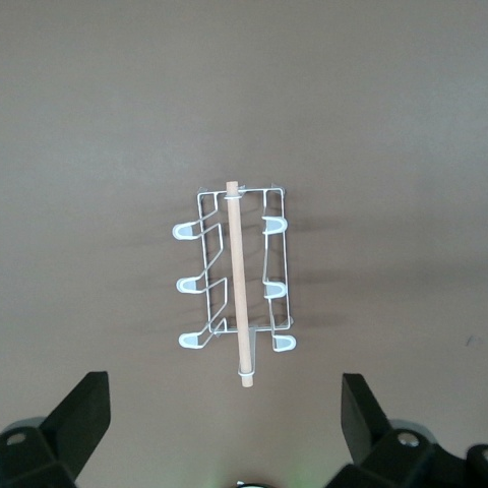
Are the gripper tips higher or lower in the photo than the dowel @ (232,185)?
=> lower
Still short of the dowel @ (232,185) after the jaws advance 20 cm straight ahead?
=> yes
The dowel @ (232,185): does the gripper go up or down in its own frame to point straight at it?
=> up
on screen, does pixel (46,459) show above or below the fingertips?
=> below
